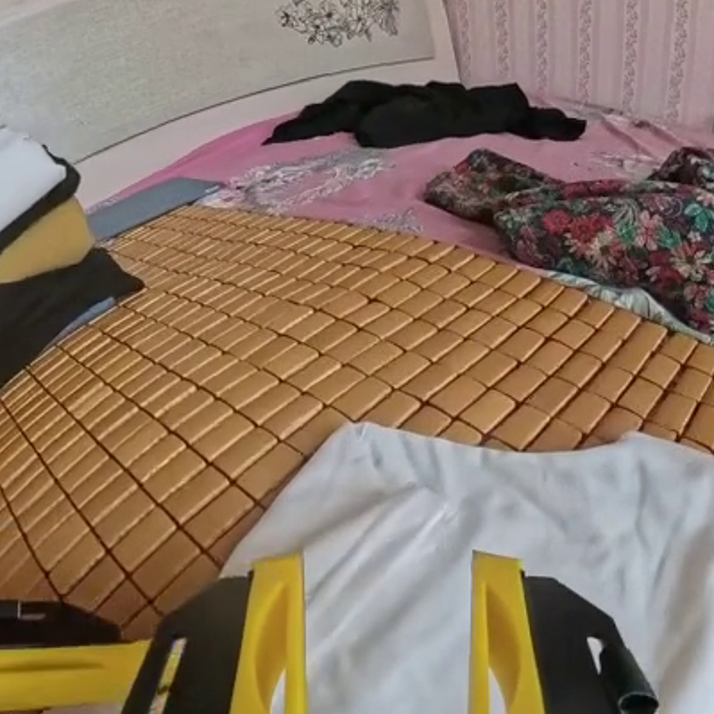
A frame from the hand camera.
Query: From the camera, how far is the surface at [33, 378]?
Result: 45.8cm
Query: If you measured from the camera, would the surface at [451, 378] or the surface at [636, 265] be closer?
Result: the surface at [451, 378]
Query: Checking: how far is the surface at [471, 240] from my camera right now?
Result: 52.9cm
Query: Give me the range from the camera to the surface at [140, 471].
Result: 31.0cm
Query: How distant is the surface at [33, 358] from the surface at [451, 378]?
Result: 42.3cm
